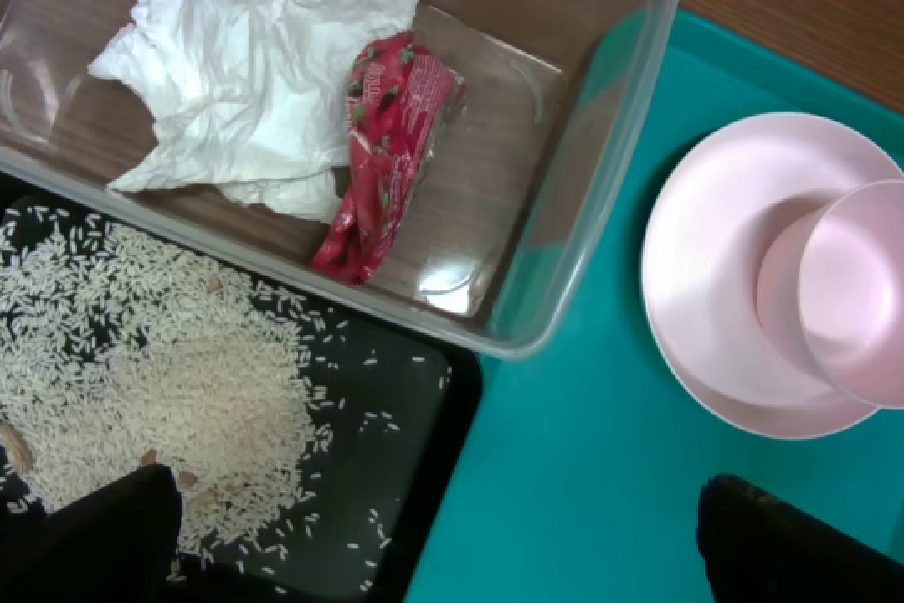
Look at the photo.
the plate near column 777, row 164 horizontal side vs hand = right
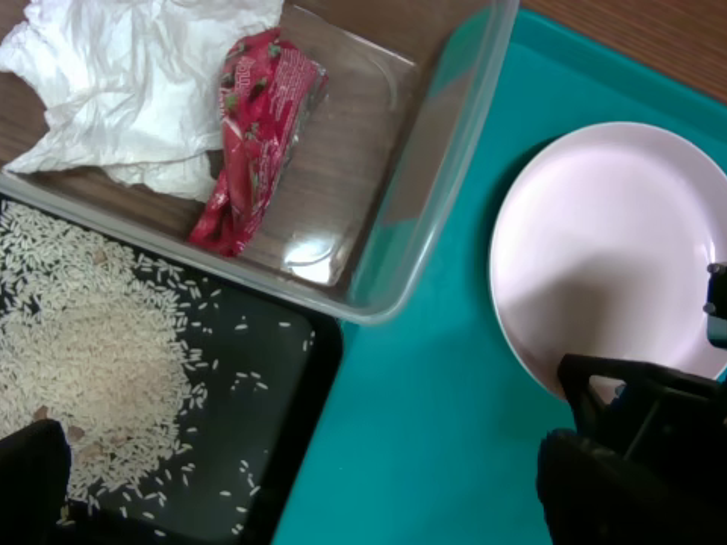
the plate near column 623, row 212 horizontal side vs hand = right
